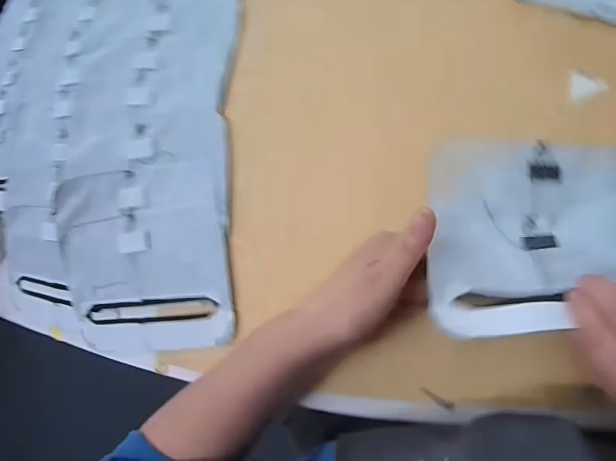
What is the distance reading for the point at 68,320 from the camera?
47.1cm

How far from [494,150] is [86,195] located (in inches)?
15.78

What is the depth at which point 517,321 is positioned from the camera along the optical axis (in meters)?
0.264

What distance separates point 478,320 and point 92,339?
392 millimetres

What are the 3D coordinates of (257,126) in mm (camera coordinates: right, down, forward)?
(-48, -95, 427)

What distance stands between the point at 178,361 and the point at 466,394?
26.2 centimetres

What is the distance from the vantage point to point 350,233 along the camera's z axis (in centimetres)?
38.5

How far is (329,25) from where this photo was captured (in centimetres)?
42.1

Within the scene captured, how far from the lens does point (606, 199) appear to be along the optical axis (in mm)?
325

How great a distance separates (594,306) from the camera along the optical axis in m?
0.235

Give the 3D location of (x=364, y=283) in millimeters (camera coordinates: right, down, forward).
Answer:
(36, 34, 297)

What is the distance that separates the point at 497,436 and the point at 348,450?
0.316 ft

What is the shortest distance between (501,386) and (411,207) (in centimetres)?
16.6

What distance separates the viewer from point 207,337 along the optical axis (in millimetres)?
415

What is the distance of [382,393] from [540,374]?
13.4 centimetres

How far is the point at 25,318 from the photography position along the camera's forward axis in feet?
1.650

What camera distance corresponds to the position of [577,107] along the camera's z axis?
1.146ft

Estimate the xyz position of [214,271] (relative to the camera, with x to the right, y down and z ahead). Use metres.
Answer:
(-0.084, 0.036, 0.412)
